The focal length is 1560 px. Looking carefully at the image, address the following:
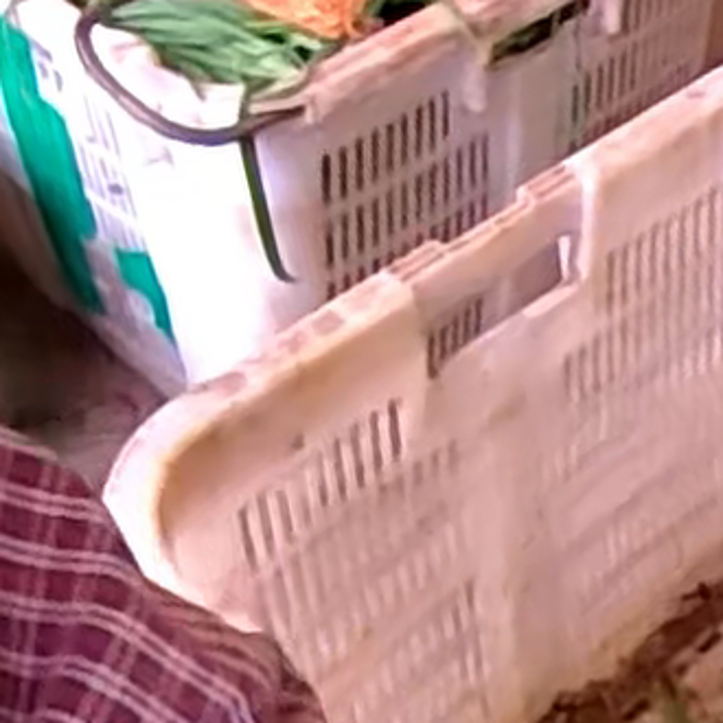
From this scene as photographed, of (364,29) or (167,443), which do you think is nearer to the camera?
(167,443)

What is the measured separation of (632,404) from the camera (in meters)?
0.871

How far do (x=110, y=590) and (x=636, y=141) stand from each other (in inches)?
18.93

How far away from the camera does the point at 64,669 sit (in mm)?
330

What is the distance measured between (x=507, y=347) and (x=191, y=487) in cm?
19.0

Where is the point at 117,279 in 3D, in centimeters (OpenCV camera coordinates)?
(-16.2, -5.5, 105.3)

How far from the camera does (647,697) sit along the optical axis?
3.103ft

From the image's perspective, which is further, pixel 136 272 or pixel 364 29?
pixel 136 272

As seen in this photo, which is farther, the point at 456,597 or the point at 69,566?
the point at 456,597

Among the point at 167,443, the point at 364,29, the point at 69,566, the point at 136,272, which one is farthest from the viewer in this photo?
the point at 136,272

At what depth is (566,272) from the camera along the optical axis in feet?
2.525

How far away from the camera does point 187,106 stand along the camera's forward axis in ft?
2.606

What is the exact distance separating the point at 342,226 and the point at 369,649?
0.251 metres

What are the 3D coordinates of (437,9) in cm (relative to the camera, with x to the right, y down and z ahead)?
(4.1, -19.1, 83.4)

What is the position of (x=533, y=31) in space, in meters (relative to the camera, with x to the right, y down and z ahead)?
(0.101, -0.194, 0.902)

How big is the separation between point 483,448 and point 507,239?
121 mm

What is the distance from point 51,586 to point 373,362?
356 millimetres

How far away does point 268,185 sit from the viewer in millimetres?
834

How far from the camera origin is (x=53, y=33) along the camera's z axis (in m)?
0.900

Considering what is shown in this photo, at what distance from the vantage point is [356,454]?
28.41 inches

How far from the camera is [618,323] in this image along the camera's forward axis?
2.702 feet

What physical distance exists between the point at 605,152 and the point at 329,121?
0.158 m

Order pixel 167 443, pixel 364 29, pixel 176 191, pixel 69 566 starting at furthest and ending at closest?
pixel 176 191 > pixel 364 29 > pixel 167 443 > pixel 69 566
